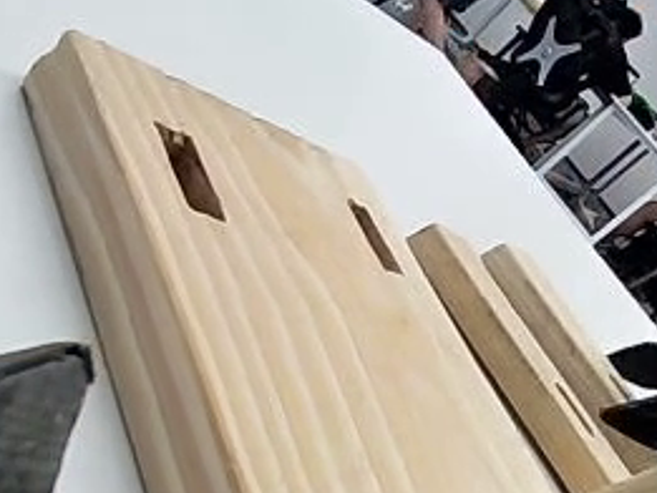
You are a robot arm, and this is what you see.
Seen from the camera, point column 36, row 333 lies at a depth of 180 mm.
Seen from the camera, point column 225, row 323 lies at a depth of 188 mm.
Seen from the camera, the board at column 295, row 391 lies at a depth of 190 mm.
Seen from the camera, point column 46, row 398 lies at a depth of 85 mm.
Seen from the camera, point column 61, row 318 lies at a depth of 189 mm.
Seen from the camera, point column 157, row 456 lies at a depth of 168 mm.
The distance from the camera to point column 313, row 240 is 255 mm.
